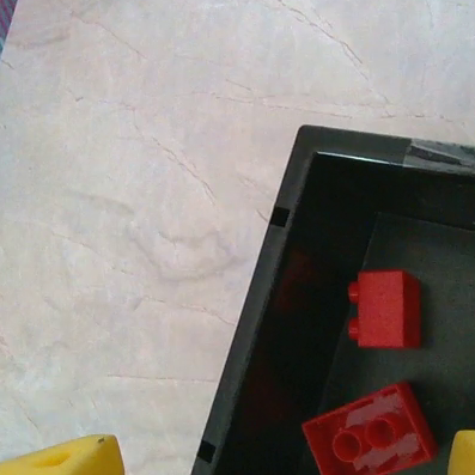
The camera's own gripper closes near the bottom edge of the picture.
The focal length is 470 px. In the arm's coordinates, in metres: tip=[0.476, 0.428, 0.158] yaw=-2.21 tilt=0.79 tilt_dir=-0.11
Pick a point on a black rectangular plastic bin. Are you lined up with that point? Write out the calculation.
Black rectangular plastic bin: at (259, 292)
Going straight down, the gripper lands at: (410, 415)
Gap right in the picture ≈ -0.038 m
Gap up in the picture ≈ 0.045 m
Picture right, in the arm's axes = (cos(yaw), sin(yaw)) = (cos(-2.21), sin(-2.21)) = (-0.597, -0.803)
Picture up, in the arm's axes = (-sin(yaw), cos(yaw)) = (0.803, -0.597)
Move = gap right × picture right + gap up × picture up = -0.038 × (-0.597, -0.803) + 0.045 × (0.803, -0.597) = (0.059, 0.004) m
Goal = tip + move = (0.476, 0.428) + (0.059, 0.004) = (0.535, 0.432) m
Length of the move = √(0.059² + 0.004²) = 0.059 m
Lined up (within 0.02 m)? 0.059 ≥ 0.02, so no
